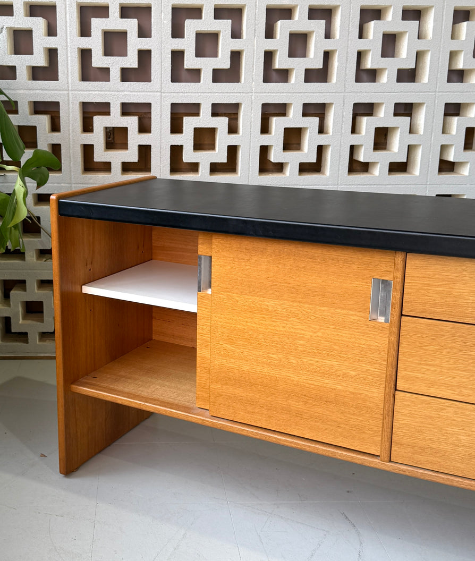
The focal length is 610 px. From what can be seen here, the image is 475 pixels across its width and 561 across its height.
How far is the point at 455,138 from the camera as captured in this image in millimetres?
3018

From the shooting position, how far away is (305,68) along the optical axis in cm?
289

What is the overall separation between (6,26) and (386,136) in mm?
1905

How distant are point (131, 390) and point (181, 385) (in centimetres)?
17

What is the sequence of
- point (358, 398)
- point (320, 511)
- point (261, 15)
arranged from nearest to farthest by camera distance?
point (358, 398)
point (320, 511)
point (261, 15)

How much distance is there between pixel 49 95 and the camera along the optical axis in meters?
2.87

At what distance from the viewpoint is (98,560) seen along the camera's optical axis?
1.75 m

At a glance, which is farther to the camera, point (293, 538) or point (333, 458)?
point (333, 458)

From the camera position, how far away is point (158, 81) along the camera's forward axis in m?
2.88

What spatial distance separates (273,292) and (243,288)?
3.6 inches

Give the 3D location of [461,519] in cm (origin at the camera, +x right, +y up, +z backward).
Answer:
(72, -77, -198)

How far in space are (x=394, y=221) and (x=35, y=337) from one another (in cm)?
216

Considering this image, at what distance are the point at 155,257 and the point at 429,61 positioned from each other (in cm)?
164

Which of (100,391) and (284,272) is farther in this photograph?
(100,391)

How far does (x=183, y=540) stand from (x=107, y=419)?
651 millimetres

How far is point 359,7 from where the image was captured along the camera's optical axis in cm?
285

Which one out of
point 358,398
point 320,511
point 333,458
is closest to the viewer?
point 358,398

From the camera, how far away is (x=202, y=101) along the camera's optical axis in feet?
9.56

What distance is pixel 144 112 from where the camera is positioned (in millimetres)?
3055

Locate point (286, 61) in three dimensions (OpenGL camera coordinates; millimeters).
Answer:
(230, 1025, -2873)

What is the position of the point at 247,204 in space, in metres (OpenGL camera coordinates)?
(0.03, 0.23, -1.89)

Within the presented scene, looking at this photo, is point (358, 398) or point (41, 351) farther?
point (41, 351)

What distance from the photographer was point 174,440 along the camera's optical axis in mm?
2416
